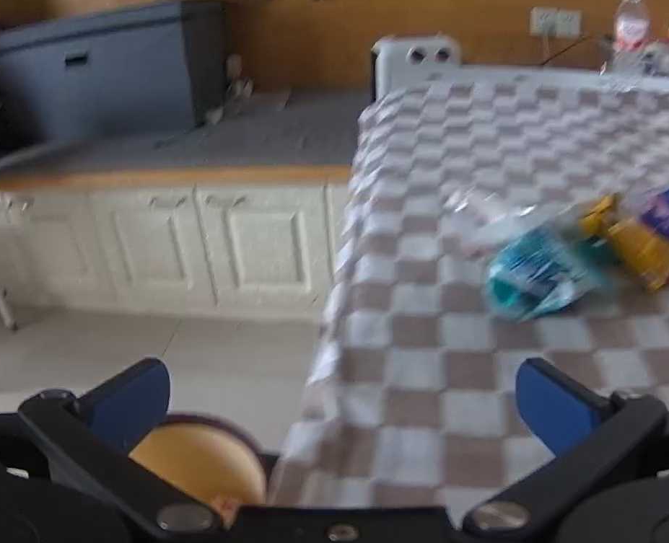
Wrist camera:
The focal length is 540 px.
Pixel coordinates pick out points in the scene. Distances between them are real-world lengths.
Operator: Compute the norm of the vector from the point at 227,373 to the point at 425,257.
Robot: 41.2 inches
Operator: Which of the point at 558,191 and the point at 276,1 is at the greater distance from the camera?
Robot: the point at 276,1
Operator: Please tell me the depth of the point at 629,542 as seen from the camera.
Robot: 1.9 inches
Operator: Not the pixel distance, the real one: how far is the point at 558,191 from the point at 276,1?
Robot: 52.7 inches
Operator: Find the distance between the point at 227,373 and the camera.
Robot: 55.5 inches
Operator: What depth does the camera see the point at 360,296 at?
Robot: 17.0 inches
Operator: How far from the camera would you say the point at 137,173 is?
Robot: 51.7 inches
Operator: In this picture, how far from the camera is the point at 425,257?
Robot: 18.6 inches
